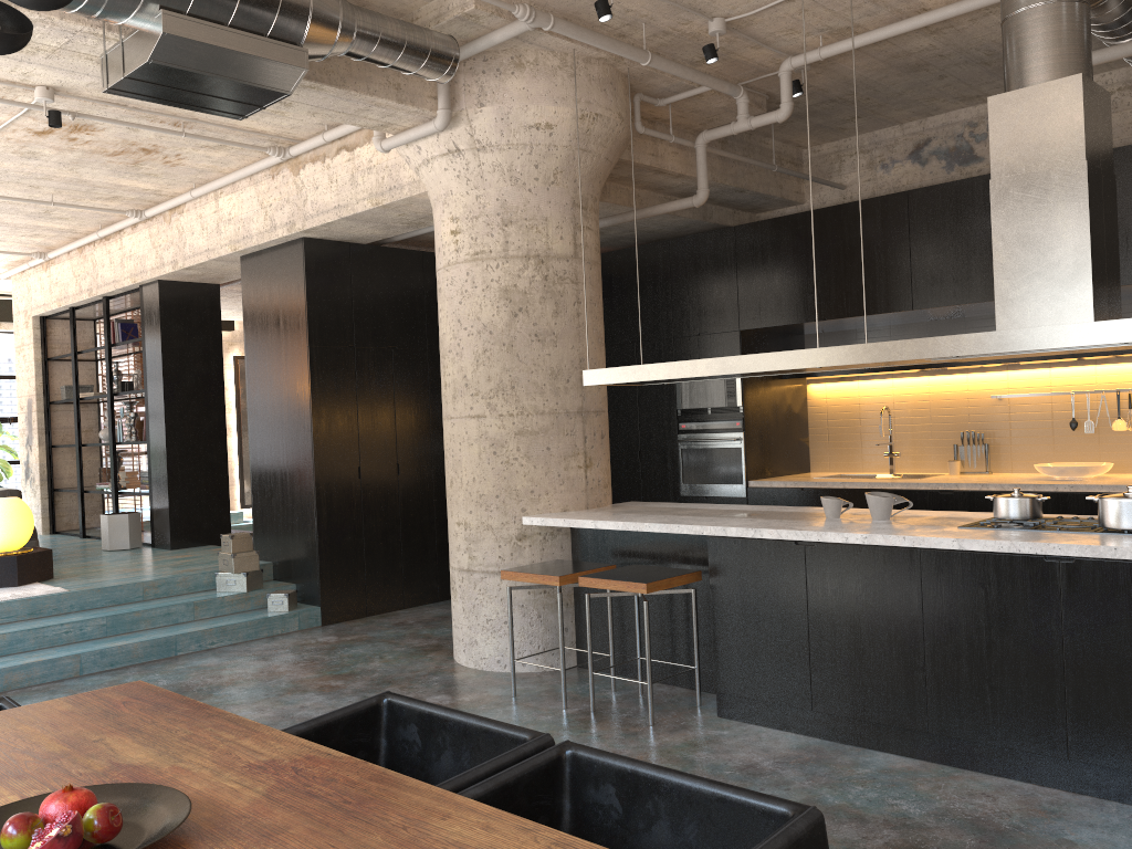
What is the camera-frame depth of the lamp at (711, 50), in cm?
570.5
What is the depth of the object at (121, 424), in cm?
1105.2
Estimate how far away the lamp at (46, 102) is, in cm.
594.1
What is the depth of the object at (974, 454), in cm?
755.1
